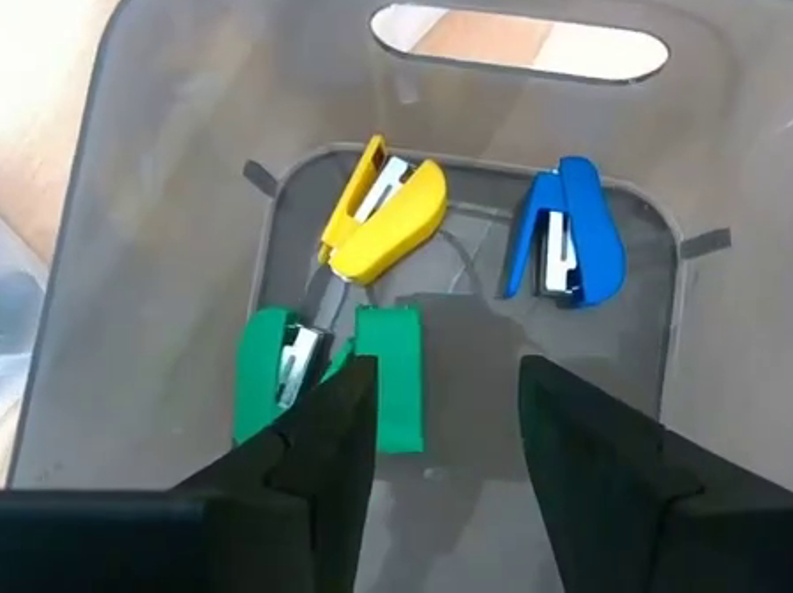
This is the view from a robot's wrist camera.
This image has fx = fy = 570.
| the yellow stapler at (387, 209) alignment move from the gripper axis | 1.2 centimeters to the left / 2.1 centimeters up |
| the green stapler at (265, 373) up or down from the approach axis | down |
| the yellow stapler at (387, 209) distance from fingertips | 6.0 centimeters |
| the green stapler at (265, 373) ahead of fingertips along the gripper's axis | 3.9 centimeters |
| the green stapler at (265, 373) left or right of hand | left |
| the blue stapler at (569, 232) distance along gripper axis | 5.2 centimeters |
